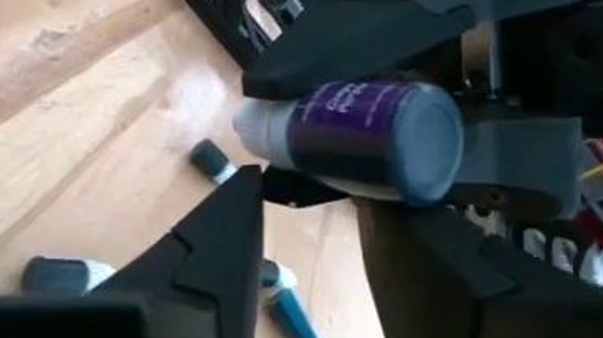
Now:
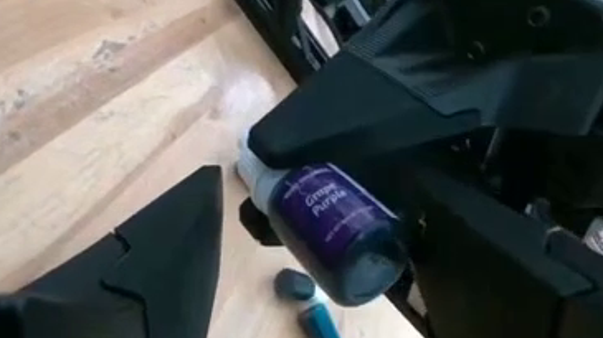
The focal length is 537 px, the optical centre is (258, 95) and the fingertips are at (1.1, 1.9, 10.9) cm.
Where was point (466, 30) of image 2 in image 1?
out of view
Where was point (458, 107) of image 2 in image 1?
[448, 5]
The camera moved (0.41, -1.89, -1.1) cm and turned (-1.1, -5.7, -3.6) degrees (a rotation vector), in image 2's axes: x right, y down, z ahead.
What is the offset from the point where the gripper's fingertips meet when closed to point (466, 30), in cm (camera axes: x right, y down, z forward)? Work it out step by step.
Same point in image 1: out of view, so can't triangulate
Depth ≈ 13.7 cm
Right of the camera = (x − centre x) × depth ÷ focal length = (466 − 258) × 13.7 ÷ 537 = 5.3 cm
Down from the camera = (y − centre y) × depth ÷ focal length = (30 − 95) × 13.7 ÷ 537 = -1.7 cm
From the fingertips = (right, down, depth) − fingertips = (5.3, -1.7, 13.7) − (1.1, 1.9, 10.9) = (4.2, -3.6, 2.8) cm
Would the fingertips close on that exact spot? no
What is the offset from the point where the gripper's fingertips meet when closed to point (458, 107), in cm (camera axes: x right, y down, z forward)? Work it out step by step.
Same point in image 1: (448, 5)
Lens distortion: small
With the camera's turn undone = (448, 5) rotated by (1.1, 5.7, 3.6) degrees = (517, 5)
Parallax in y = 5 − 107 = -102 px
Pixels from centre = 5 − 95 = -90 px
Depth = (focal length × move down − pixels from centre × move ahead) ÷ parallax = (537 × (-1.89) − (-90) × (-1.1)) ÷ (-102) = (-1014.93 − 99) ÷ (-102) = -1113.93 ÷ (-102) = 10.9 cm
Right of the camera = (x − centre x) × depth ÷ focal length = (458 − 258) × 10.9 ÷ 537 = 4.1 cm
Down from the camera = (y − centre y) × depth ÷ focal length = (107 − 95) × 10.9 ÷ 537 = 0.2 cm
From the fingertips = (right, down, depth) − fingertips = (4.1, 0.2, 10.9) − (1.1, 1.9, 10.9) = (3.0, -1.7, 0.0) cm
Would the fingertips close on that exact spot? maybe
